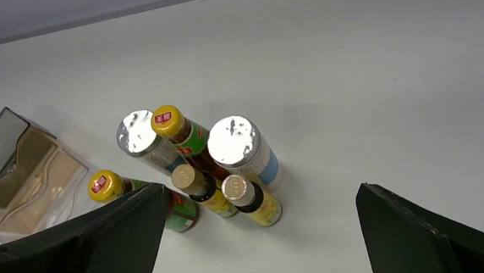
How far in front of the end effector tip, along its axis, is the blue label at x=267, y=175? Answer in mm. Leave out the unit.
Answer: 159
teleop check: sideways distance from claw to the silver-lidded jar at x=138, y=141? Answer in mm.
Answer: 142 left
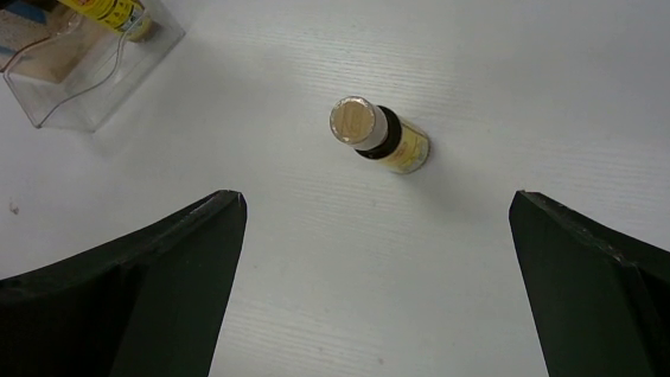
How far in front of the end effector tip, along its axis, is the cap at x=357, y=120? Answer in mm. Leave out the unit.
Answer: 97
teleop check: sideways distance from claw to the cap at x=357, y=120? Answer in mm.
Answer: 11 left
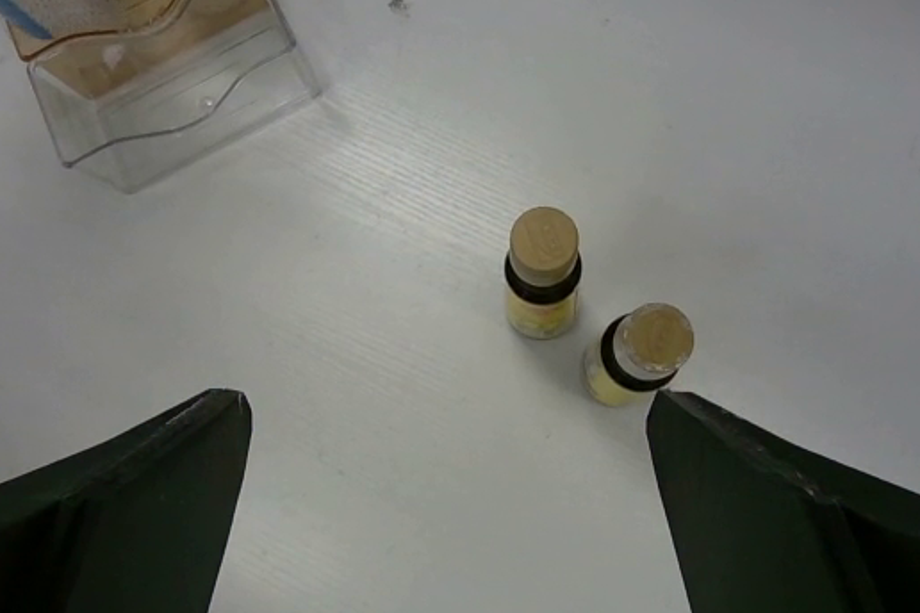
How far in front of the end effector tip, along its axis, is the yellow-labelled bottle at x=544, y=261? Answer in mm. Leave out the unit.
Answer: 118
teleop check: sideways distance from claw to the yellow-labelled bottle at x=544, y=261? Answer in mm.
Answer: 39 right
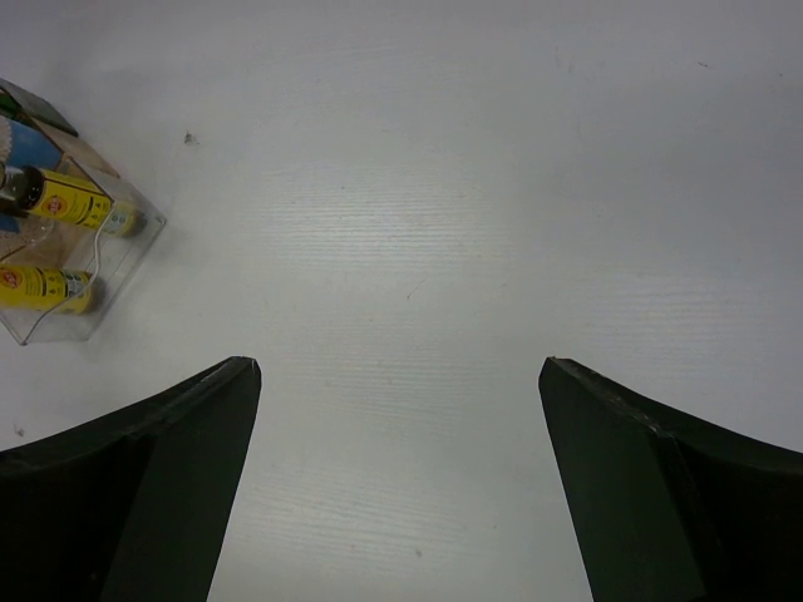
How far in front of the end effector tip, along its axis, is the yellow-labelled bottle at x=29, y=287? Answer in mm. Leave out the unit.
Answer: 199
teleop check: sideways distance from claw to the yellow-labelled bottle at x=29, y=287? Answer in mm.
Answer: 318 left
